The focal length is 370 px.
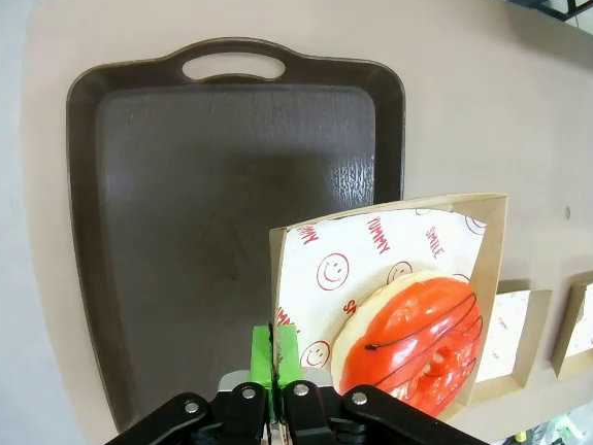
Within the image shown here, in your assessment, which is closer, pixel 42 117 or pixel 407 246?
pixel 407 246

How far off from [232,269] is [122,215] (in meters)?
0.114

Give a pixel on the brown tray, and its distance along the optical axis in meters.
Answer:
(229,205), 0.328 meters

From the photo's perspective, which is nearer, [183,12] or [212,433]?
[212,433]

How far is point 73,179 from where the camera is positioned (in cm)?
29.0

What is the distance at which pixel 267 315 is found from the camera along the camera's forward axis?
0.353m

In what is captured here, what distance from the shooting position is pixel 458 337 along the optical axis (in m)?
0.166

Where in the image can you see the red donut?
(424, 338)

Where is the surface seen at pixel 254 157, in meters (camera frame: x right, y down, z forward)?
(-0.037, -0.057, 0.323)

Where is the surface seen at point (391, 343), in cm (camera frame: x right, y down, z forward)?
(4.1, 5.2, 15.2)

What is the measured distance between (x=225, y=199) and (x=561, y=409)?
644 millimetres

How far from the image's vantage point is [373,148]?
333 mm

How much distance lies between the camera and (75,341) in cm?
33.2

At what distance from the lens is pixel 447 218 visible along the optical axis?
0.574 feet

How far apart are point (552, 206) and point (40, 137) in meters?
0.569

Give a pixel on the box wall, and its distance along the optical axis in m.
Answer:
(388, 247), 0.165 m

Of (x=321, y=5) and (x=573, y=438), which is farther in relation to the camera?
(x=573, y=438)

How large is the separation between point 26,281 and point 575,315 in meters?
1.272

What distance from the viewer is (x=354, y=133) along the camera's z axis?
1.078ft

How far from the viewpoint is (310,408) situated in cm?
9.2
